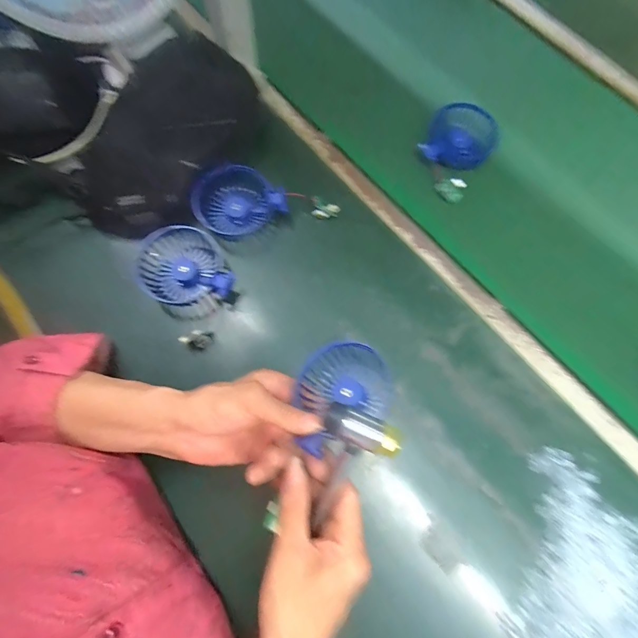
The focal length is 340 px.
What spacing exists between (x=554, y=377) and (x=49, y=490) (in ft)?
1.59

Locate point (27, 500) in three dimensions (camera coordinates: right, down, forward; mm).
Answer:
(-193, 120, 223)

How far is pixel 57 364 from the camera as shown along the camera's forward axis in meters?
0.30

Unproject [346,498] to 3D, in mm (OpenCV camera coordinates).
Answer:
(21, 135, 255)

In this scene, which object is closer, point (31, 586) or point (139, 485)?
point (31, 586)

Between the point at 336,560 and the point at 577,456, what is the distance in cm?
28.9

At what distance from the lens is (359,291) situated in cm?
40.9

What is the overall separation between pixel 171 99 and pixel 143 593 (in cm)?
48.8

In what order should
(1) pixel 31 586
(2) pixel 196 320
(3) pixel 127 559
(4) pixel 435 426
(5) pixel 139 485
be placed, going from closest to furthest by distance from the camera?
(1) pixel 31 586 → (3) pixel 127 559 → (5) pixel 139 485 → (4) pixel 435 426 → (2) pixel 196 320

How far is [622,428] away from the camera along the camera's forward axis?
38.0 centimetres

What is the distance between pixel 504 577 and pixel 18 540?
1.306 ft

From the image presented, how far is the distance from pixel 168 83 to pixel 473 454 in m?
0.54

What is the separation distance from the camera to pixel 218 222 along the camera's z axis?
1.322 ft

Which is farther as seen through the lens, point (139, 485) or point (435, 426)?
point (435, 426)

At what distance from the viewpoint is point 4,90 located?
411 mm

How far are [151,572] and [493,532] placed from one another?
1.019ft

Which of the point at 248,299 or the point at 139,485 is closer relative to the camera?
the point at 139,485

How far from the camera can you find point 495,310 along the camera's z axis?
407mm

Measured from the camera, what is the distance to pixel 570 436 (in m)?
0.36

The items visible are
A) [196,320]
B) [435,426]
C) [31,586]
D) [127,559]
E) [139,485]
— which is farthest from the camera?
[196,320]

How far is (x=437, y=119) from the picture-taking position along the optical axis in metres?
0.46

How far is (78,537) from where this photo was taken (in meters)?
0.23

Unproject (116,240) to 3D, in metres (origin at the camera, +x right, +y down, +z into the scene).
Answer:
(-0.252, -0.098, 0.420)
